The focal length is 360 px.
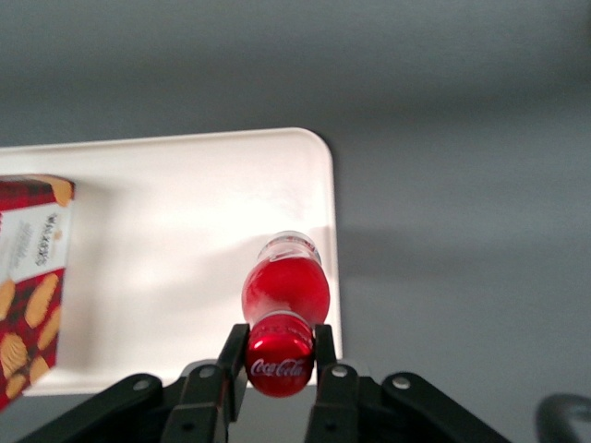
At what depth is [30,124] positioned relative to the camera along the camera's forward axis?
34.8 centimetres

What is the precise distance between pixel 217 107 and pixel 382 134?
0.162 m

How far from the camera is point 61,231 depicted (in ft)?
1.137

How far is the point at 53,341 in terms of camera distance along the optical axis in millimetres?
360

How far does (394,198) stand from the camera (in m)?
0.351

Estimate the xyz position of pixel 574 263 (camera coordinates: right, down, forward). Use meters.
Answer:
(0.279, 0.042, 0.357)

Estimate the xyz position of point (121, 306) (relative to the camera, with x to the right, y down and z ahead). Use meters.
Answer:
(-0.186, 0.088, 0.368)

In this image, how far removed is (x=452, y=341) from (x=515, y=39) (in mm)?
304

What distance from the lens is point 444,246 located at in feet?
1.169

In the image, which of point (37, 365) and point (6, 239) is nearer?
point (6, 239)

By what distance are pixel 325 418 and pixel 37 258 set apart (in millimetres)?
343

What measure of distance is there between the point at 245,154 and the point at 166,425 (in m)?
0.292

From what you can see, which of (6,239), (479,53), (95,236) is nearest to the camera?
(6,239)

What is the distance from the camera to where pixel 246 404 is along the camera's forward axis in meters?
0.383

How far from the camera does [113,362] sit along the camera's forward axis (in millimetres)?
376

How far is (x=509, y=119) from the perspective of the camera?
341 millimetres

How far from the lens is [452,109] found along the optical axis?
34.0 cm

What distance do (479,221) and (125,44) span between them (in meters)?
0.387

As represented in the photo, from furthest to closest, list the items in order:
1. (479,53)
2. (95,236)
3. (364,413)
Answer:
(95,236) > (479,53) > (364,413)

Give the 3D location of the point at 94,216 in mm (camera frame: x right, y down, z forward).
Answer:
(-207, -6, 357)

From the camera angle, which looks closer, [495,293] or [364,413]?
[364,413]

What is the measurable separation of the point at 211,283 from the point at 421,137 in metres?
0.254

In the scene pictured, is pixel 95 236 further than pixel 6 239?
Yes
